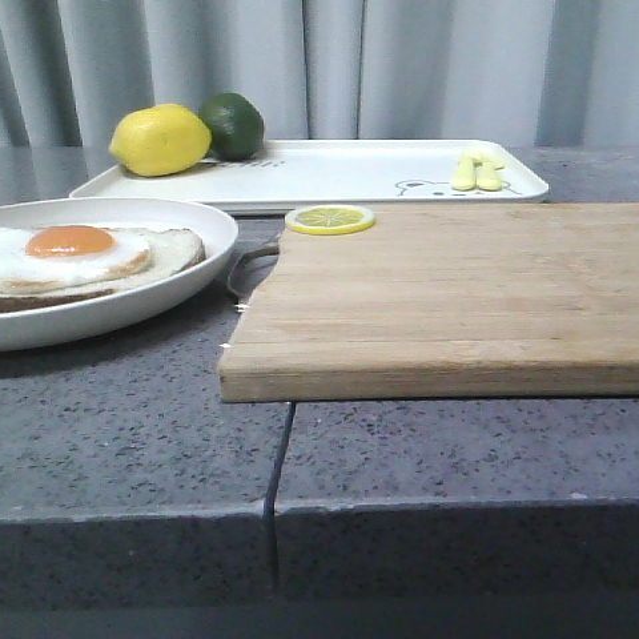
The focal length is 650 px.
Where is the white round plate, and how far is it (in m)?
(19, 328), 0.266 m
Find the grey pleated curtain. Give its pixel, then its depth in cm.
(635, 72), 81.7 cm
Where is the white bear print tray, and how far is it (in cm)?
(454, 179), 56.7 cm
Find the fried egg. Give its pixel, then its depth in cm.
(52, 254), 33.2 cm
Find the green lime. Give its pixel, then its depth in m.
(236, 123), 0.650 m
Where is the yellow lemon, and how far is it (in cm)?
(157, 140), 58.6 cm
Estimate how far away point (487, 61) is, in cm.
79.8
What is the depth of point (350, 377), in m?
0.255
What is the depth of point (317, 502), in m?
0.206
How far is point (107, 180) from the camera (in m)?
0.572
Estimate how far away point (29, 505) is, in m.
0.202
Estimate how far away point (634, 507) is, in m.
0.211
